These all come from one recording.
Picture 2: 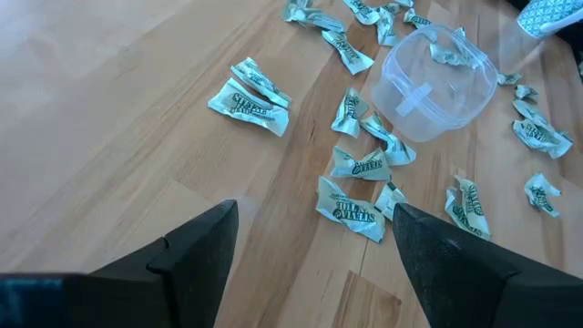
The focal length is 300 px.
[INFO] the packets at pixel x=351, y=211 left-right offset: Right: 0.032 meters
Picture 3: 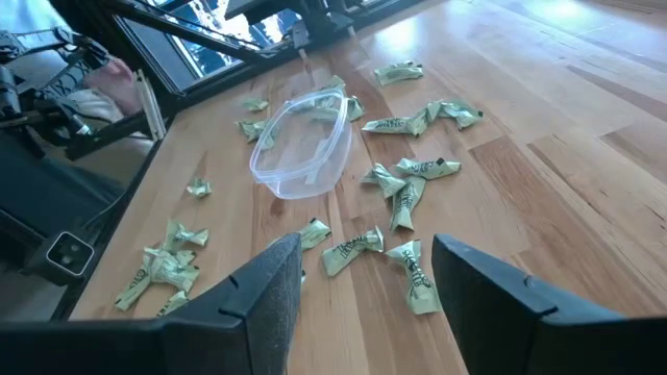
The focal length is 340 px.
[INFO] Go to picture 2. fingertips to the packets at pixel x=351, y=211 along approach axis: 0.099 meters
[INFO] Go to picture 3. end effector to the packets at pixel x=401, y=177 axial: 0.210 meters
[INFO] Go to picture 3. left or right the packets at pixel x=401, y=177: Right
